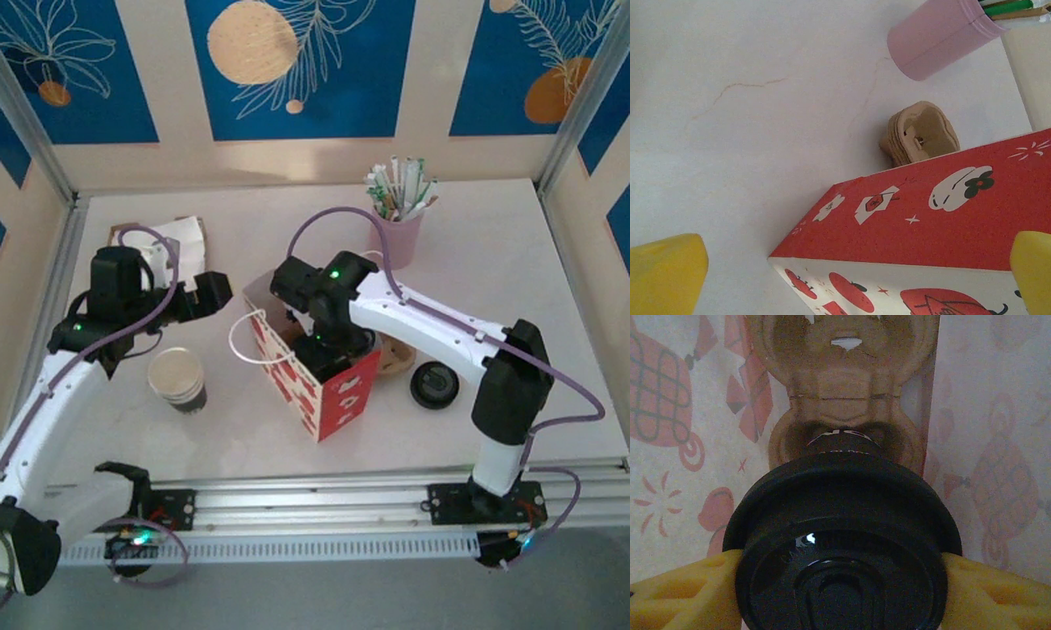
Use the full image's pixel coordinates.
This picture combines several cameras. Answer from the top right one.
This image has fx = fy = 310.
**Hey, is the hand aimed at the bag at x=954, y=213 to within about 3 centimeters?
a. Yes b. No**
b

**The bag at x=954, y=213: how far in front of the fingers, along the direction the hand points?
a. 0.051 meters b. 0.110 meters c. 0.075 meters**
a

